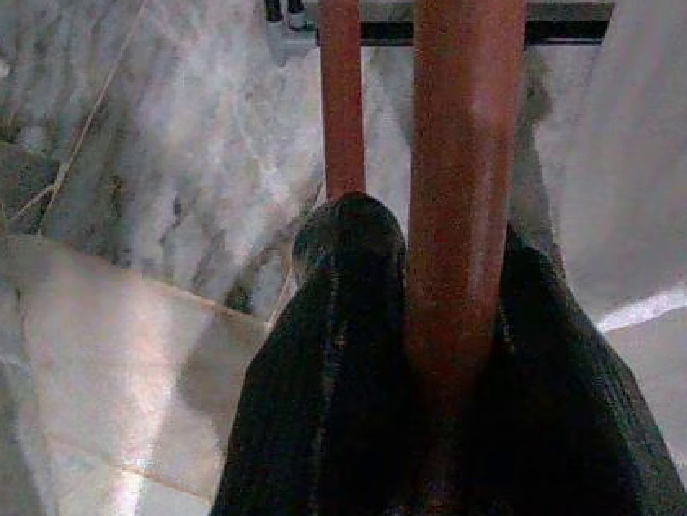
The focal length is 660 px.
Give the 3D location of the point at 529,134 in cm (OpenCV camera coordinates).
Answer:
(21.5, -14.2, 74.5)

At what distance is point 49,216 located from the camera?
76.2 centimetres

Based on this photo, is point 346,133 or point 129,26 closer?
point 346,133

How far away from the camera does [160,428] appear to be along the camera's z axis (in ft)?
2.40

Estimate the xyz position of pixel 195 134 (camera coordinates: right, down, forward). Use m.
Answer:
(-0.172, -0.143, 0.761)

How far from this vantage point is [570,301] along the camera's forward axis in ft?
0.22

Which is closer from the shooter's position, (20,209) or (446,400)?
(446,400)

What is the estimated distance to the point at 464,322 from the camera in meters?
0.06

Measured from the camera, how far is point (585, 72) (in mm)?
748

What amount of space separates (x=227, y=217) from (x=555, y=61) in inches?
16.63

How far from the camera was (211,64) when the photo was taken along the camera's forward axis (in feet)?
2.52

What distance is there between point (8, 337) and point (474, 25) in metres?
0.80

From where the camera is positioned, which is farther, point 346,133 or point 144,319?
point 144,319

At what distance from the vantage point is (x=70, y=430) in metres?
0.74

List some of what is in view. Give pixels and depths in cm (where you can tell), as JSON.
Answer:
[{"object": "marbled floor", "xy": [80, 71], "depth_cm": 77.8}, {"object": "hanger", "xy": [464, 71]}]

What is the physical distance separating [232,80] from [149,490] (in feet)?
1.52

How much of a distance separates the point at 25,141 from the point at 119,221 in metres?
0.15

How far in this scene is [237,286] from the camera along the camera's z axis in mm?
742
